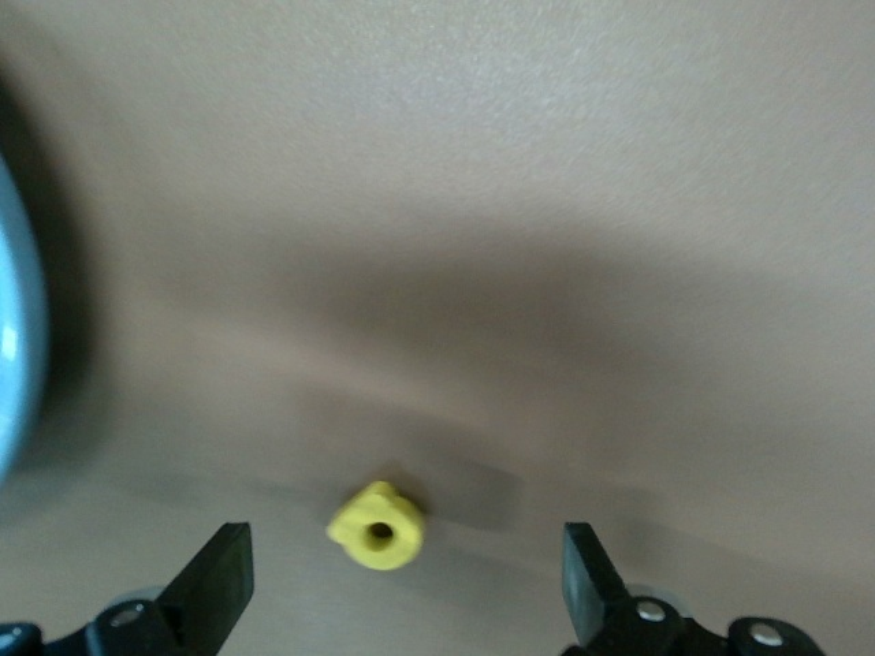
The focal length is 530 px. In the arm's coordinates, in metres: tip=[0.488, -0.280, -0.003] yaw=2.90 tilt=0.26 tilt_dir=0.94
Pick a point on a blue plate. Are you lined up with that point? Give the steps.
Blue plate: pixel (22, 290)
Where the gripper would land: (408, 534)
Gap right in the picture ≈ -0.088 m
Gap up in the picture ≈ 0.082 m
Picture right, in the arm's axes = (cos(yaw), sin(yaw)) = (cos(2.90), sin(2.90)) = (-0.971, 0.239)
Picture up, in the arm's axes = (-sin(yaw), cos(yaw)) = (-0.239, -0.971)
Move = gap right * picture right + gap up * picture up = -0.088 * (-0.971, 0.239) + 0.082 * (-0.239, -0.971) = (0.066, -0.101) m
New position = tip + move = (0.488, -0.280) + (0.066, -0.101) = (0.554, -0.381) m
Length of the move = sqrt(0.066^2 + (-0.101)^2) = 0.121 m
Lined up (within 0.02 m)? 0.121 >= 0.02, so no
